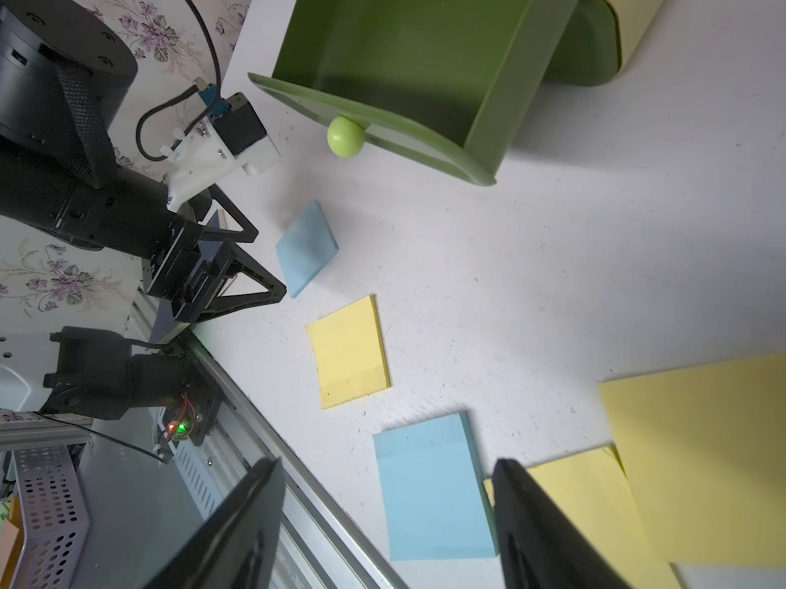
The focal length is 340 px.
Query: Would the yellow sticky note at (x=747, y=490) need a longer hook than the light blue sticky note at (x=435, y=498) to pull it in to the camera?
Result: no
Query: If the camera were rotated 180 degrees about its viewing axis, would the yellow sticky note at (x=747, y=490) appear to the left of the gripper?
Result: yes
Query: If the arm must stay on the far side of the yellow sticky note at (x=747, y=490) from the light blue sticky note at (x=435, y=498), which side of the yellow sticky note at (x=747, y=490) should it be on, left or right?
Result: right
